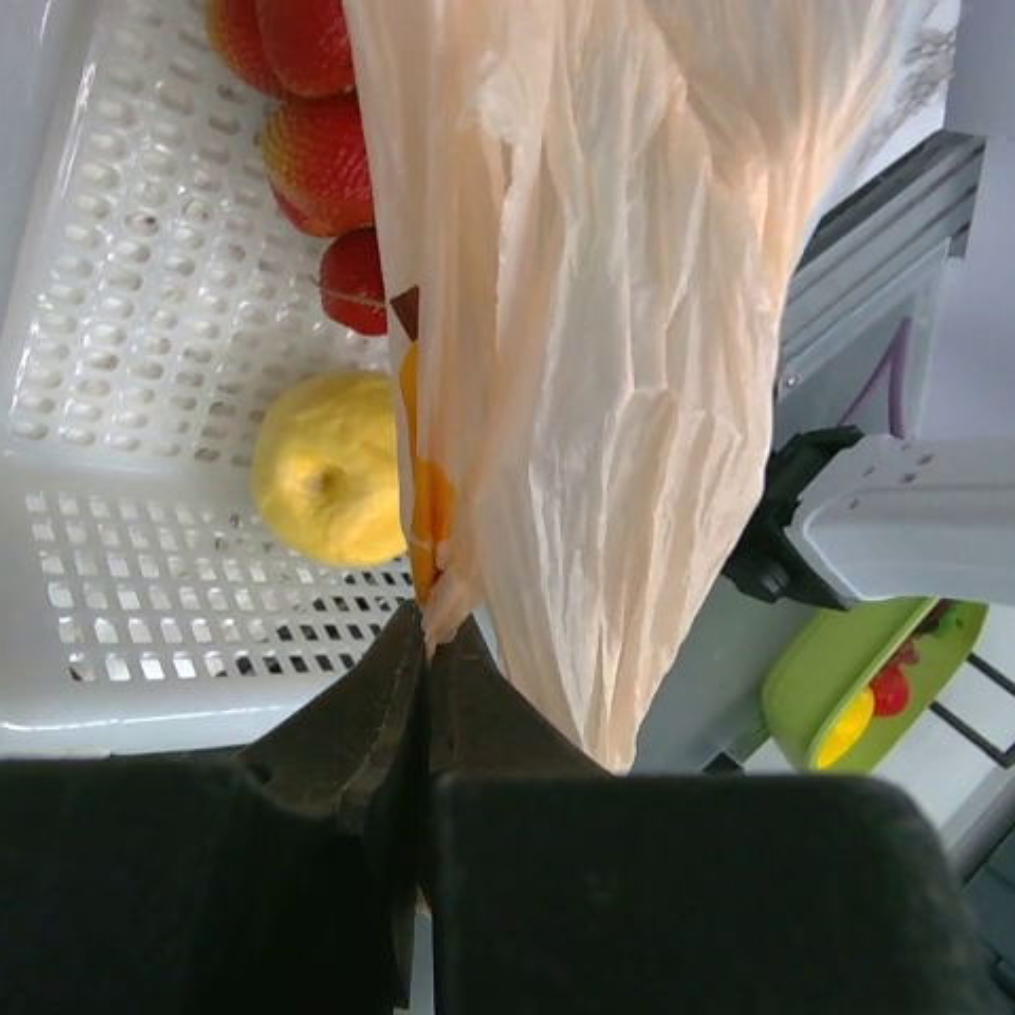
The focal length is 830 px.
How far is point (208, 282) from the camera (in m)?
0.286
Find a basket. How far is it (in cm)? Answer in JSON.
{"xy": [87, 593], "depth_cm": 25.6}
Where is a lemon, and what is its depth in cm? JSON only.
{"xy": [326, 455], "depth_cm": 28.1}
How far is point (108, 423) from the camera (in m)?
0.290
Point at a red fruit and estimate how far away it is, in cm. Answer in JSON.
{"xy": [349, 265], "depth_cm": 26.5}
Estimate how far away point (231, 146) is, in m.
0.268
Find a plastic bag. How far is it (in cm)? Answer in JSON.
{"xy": [603, 174], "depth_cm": 13.9}
